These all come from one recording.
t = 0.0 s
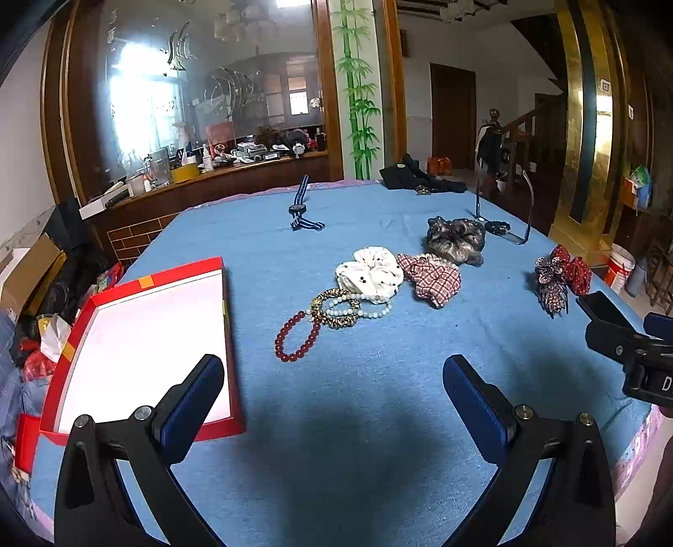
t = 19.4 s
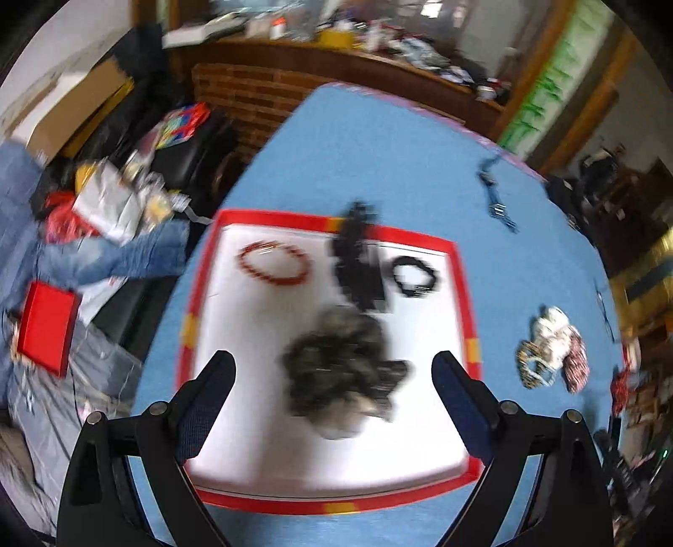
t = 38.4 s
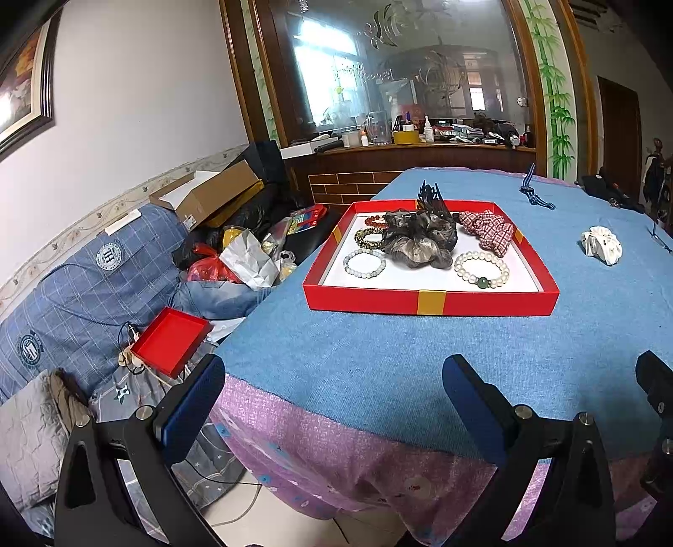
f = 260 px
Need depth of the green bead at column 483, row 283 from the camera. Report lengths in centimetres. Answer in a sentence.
Looking through the camera, the green bead at column 483, row 283 is about 24.4 cm away.

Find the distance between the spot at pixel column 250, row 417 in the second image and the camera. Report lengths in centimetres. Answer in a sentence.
The distance between the camera and the spot at pixel column 250, row 417 in the second image comes out to 18.3 cm.

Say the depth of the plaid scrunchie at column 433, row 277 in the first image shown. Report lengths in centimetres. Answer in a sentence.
In camera coordinates, the plaid scrunchie at column 433, row 277 in the first image shown has a depth of 28.3 cm.

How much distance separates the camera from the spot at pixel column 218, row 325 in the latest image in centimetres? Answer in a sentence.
The distance between the camera and the spot at pixel column 218, row 325 in the latest image comes out to 82.3 cm.

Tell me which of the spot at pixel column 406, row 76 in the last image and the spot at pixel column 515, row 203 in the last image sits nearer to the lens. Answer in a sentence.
Out of the spot at pixel column 406, row 76 in the last image and the spot at pixel column 515, row 203 in the last image, closest to the camera is the spot at pixel column 515, row 203 in the last image.

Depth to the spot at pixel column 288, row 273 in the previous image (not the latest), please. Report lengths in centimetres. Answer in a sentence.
The estimated depth of the spot at pixel column 288, row 273 in the previous image (not the latest) from the camera is 24.5 cm.

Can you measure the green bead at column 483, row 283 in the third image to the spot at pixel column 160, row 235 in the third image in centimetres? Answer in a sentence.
A string stretched from the green bead at column 483, row 283 in the third image to the spot at pixel column 160, row 235 in the third image would measure 120.0 cm.

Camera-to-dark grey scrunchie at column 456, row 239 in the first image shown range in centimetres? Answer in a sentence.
The camera is separated from the dark grey scrunchie at column 456, row 239 in the first image shown by 34.9 cm.

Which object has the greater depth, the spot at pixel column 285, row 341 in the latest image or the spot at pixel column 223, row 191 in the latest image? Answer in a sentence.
Comparing the spot at pixel column 285, row 341 in the latest image with the spot at pixel column 223, row 191 in the latest image, the object at greater depth is the spot at pixel column 223, row 191 in the latest image.

